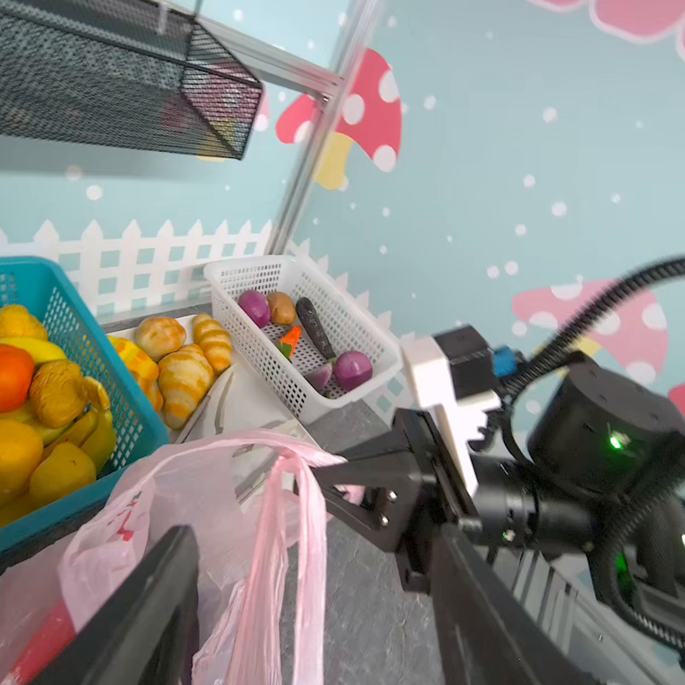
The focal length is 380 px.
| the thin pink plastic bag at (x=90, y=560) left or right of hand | left |
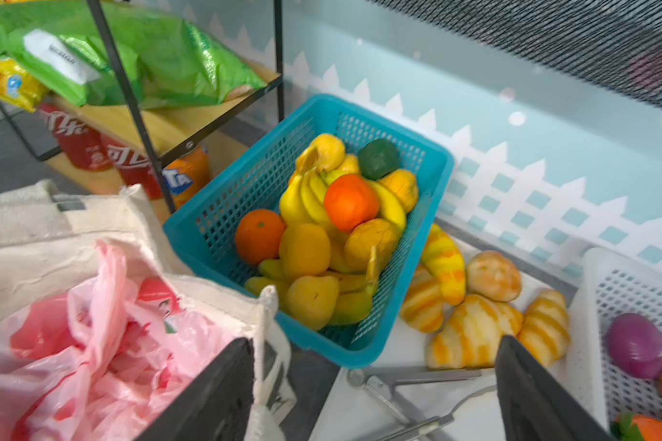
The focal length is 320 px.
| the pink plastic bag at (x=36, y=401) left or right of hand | left |
